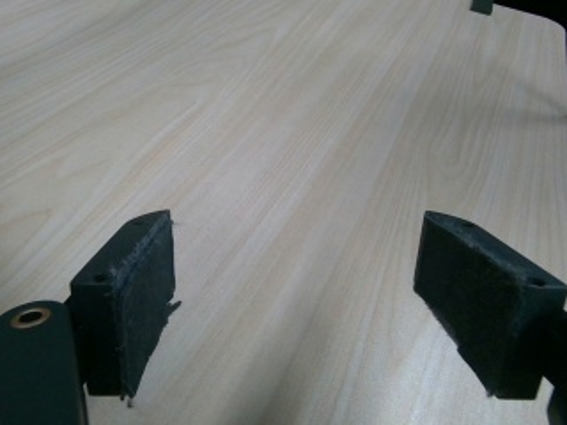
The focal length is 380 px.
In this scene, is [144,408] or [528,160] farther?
[528,160]

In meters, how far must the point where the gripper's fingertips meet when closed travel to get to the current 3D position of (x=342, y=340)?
0.065

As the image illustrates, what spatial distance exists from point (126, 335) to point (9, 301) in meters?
0.109

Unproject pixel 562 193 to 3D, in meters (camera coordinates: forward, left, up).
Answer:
(0.236, -0.165, 0.011)

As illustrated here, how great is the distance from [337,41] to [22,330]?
32.5cm

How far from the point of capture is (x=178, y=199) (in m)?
0.190

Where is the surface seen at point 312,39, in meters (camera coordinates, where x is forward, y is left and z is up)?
(0.322, -0.024, 0.144)

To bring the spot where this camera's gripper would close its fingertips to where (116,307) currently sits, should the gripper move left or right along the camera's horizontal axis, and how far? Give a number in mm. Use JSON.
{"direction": "left", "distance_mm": 34}

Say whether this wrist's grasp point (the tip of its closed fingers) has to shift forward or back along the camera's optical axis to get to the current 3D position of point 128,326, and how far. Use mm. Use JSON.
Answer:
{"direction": "back", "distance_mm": 43}

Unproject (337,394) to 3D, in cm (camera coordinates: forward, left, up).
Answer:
(14.1, -2.0, -6.7)

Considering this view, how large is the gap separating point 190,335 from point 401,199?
132 mm

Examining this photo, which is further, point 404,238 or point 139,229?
point 404,238

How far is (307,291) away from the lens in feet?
0.548

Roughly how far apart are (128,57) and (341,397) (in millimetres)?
256

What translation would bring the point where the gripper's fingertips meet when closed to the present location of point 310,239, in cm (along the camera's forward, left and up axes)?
(7.3, -0.9, -0.7)

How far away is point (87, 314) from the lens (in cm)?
6.6

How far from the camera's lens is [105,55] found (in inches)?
10.44

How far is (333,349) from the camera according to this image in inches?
5.98

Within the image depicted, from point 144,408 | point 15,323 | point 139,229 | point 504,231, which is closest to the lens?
point 15,323

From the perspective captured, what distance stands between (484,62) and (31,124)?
1.146 feet

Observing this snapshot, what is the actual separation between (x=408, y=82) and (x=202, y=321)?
0.788 ft

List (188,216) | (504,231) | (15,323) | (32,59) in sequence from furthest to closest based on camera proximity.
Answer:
(32,59)
(504,231)
(188,216)
(15,323)

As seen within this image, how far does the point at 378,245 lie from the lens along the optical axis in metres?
0.190

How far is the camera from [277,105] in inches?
9.97

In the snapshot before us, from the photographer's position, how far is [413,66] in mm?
315

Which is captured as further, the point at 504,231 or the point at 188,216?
the point at 504,231

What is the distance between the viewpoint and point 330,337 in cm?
15.5
